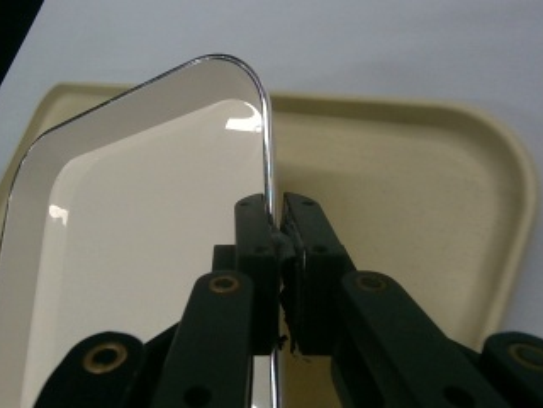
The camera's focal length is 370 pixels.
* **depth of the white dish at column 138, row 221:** 176 mm
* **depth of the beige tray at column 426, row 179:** 130 mm
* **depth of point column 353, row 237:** 137 mm
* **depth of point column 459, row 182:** 124 mm
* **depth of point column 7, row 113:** 401 mm
